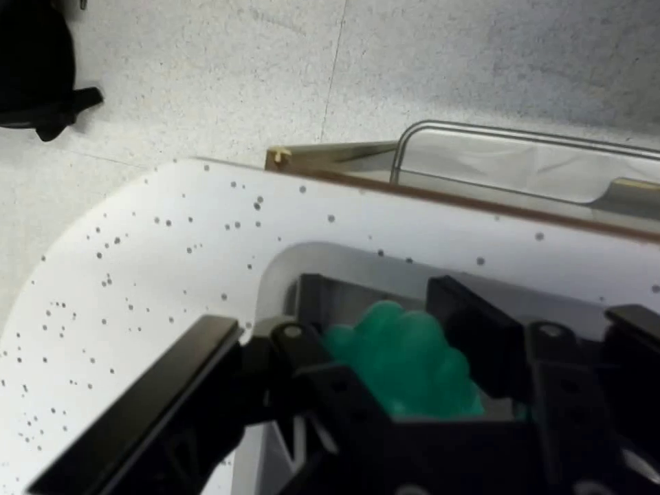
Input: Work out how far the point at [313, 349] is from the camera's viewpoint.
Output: The camera is 4.6in from the point at [313, 349].
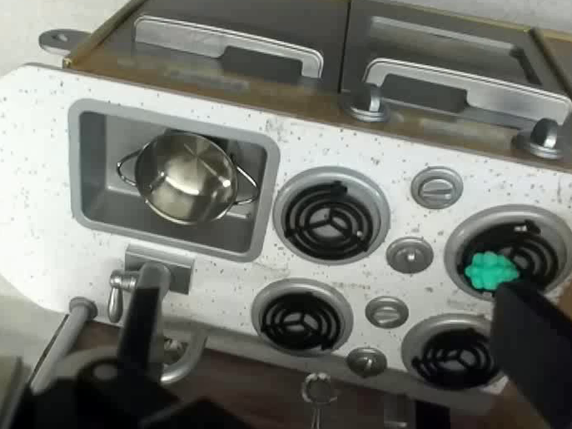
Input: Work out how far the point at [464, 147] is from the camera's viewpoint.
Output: The camera is 26.8in from the point at [464, 147].
